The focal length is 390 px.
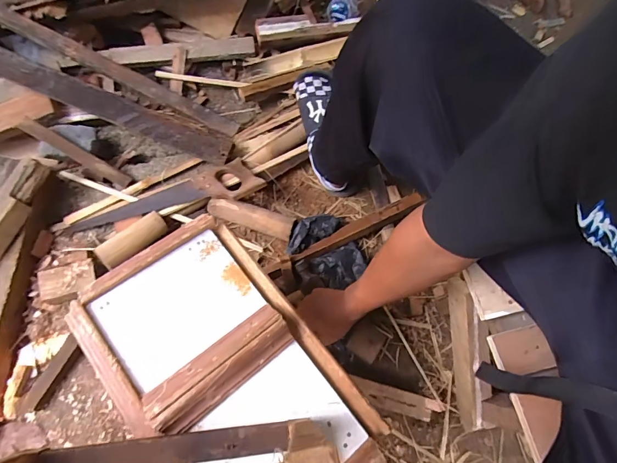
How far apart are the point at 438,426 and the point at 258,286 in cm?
47.4

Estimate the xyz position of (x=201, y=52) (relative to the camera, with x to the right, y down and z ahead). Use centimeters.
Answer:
(-25.9, -43.1, 93.3)

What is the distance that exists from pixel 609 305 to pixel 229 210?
62.9cm

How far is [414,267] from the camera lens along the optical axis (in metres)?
0.460

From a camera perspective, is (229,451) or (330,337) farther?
(330,337)

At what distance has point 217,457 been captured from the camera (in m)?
0.396

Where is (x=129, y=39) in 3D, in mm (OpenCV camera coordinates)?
(-442, -474, 954)

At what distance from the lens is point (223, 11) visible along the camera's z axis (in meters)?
0.982

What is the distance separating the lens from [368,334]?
2.472ft

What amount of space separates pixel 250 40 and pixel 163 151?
34.8 cm

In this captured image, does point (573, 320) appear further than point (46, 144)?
No

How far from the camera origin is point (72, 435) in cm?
68.0

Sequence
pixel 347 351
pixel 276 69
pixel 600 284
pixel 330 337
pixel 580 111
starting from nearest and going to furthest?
pixel 580 111 < pixel 600 284 < pixel 330 337 < pixel 347 351 < pixel 276 69

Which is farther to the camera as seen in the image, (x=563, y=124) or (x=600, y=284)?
(x=600, y=284)

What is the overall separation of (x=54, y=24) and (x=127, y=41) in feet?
0.596

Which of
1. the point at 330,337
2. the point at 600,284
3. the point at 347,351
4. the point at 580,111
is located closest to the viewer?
the point at 580,111

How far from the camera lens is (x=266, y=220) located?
0.783 meters

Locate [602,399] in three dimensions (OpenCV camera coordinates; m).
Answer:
(0.267, 0.153, 0.351)

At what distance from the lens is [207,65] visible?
94.8 cm

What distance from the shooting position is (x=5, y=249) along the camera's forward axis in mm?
712

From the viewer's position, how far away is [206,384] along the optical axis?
1.398ft

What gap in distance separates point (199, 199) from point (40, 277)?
33.0 centimetres

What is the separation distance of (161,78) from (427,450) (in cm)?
97.6
